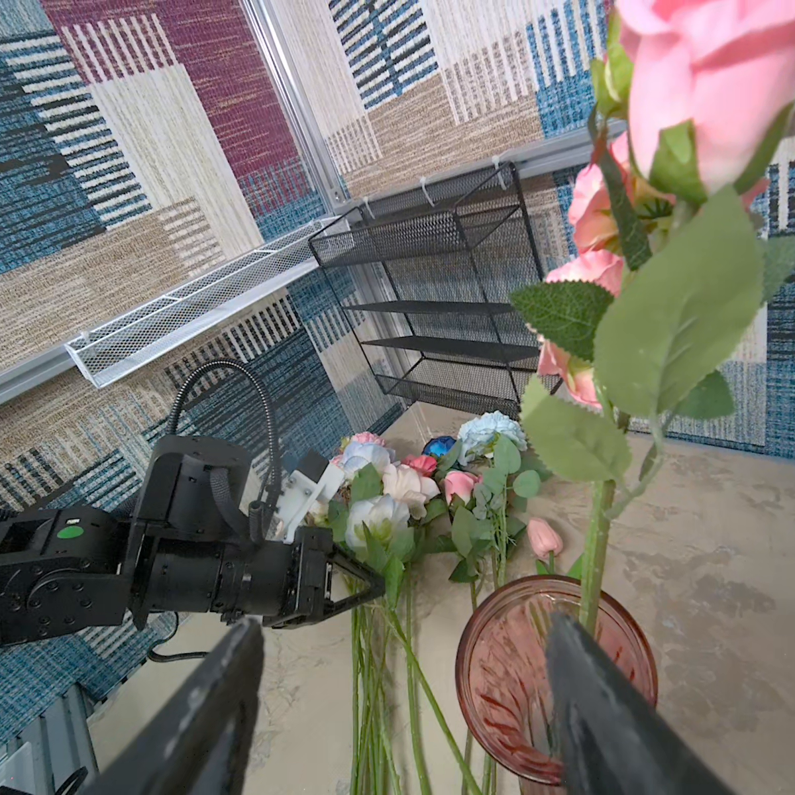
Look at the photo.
(1) Checking alignment with the big leaf at (671,329): does the arm go left or right?
Solution: right
(2) How far is the stem at (587,578) in front of your fingers, counting only the direction they point? (Unit: centimetres)
Solution: 11.1
(3) Does reaching the stem at (587,578) mean moving the hand left or right?
Solution: right
(4) How deep is the big leaf at (671,329) relative to the fingertips, in the gripper's pointing direction? (Unit: centimetres)
Solution: 8.9
